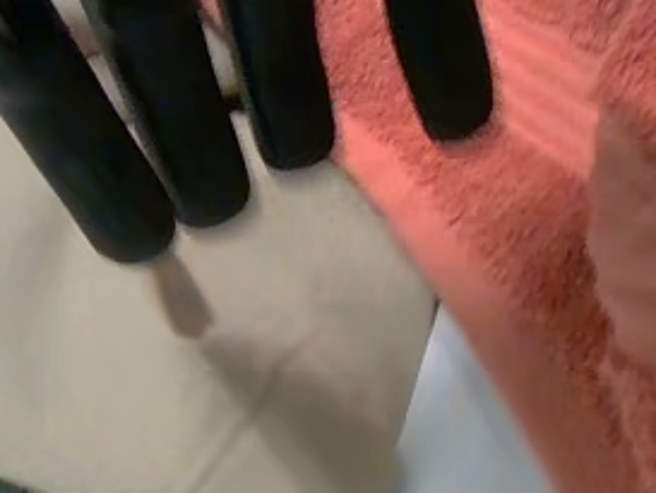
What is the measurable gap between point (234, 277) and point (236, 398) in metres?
0.037

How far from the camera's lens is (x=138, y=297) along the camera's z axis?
20.1 cm

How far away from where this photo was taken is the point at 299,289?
0.227 m

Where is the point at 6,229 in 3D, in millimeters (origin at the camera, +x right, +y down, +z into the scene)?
(-68, -3, 206)

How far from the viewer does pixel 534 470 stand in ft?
0.607

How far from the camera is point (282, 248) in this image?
238 mm

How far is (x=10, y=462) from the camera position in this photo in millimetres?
205

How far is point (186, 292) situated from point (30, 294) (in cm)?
3.3

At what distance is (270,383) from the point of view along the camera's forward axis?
204mm

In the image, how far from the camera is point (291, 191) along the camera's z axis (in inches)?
9.91

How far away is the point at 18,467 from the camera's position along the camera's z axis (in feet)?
0.672

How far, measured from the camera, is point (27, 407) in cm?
20.3

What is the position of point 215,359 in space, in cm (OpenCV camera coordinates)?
(-2.4, 2.4, 20.2)

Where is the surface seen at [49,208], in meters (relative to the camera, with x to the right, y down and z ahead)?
(-0.059, -0.008, 0.209)
